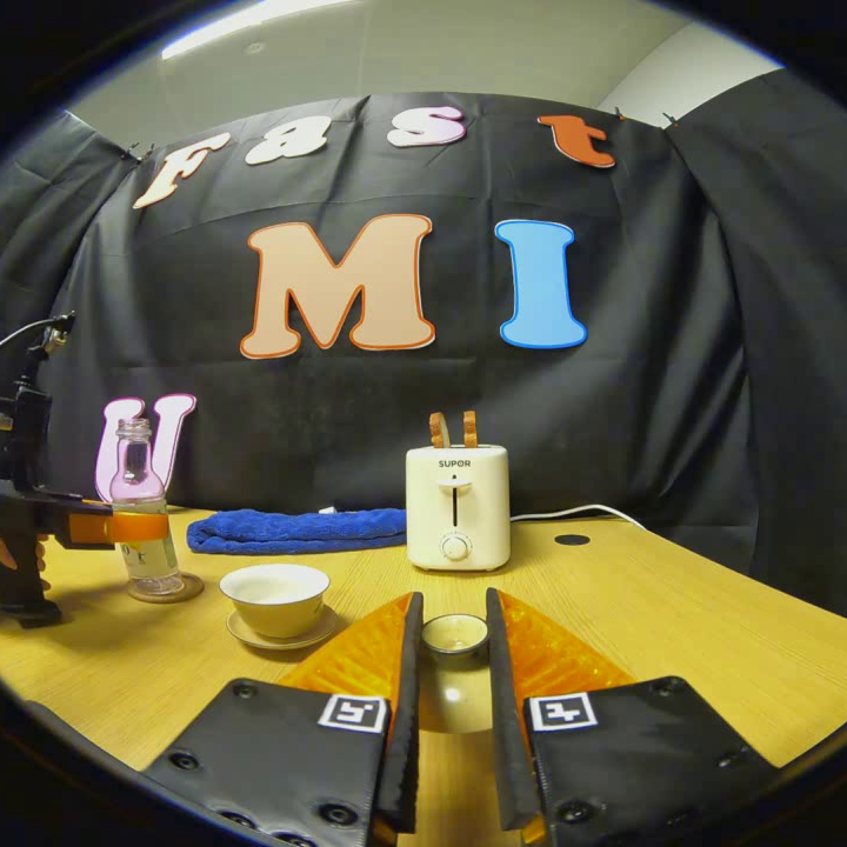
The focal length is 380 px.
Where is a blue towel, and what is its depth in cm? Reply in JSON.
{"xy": [240, 533], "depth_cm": 47.3}
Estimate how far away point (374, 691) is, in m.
0.069
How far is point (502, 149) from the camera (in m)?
0.697
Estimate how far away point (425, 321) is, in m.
0.690
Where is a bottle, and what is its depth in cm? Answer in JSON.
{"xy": [152, 566], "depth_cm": 26.6}
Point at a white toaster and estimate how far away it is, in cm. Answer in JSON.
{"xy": [454, 474], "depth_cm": 43.8}
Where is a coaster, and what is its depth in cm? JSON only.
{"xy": [324, 627], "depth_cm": 25.6}
